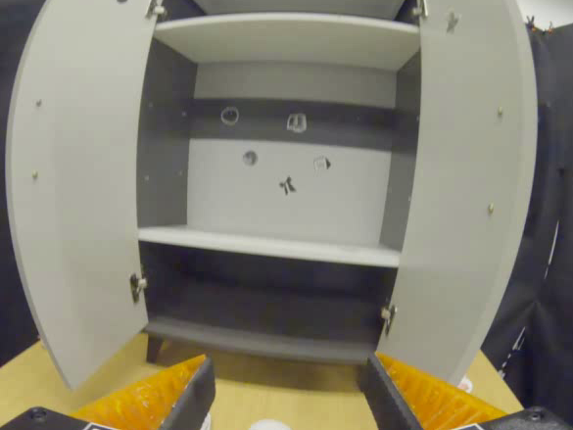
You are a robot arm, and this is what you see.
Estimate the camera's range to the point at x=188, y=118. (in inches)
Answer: 28.1 inches
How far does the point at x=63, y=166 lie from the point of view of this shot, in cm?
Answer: 31.8 centimetres
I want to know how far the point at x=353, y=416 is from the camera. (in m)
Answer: 0.453 metres
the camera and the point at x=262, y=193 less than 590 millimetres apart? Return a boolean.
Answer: false
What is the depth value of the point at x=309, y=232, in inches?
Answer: 29.9 inches
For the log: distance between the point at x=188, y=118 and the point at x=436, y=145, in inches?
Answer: 22.9 inches
